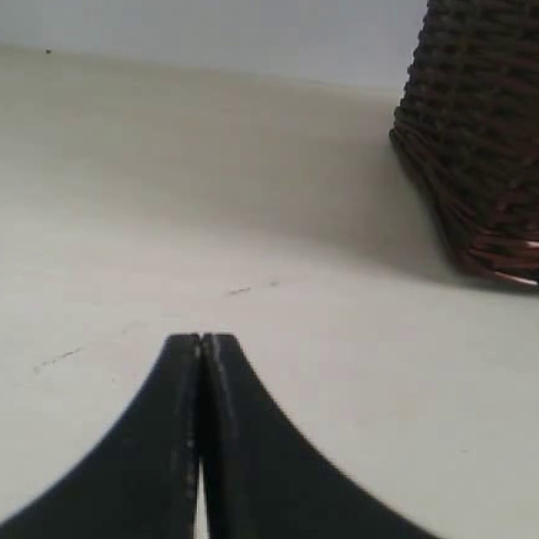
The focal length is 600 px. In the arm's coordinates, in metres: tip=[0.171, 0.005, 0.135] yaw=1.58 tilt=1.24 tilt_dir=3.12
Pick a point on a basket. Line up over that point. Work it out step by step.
Basket: pixel (515, 121)
Going straight down, the gripper lands: below the picture
Offset right in the picture ~ 0.188 m
Offset up in the picture ~ 0.238 m
Picture right, in the arm's axes = (cos(yaw), sin(yaw)) = (cos(1.58), sin(1.58)) = (-0.009, 1.000)
Picture up, in the arm's axes = (-sin(yaw), cos(yaw)) = (-1.000, -0.009)
Move = offset right * picture right + offset up * picture up = 0.188 * (-0.009, 1.000) + 0.238 * (-1.000, -0.009) = (-0.240, 0.186) m
New position = tip + move = (0.171, 0.005) + (-0.240, 0.186) = (-0.069, 0.191) m
Length of the move = sqrt((-0.240)**2 + 0.186**2) = 0.304 m
Already lined up (within 0.02 m)? 0.304 >= 0.02, so no
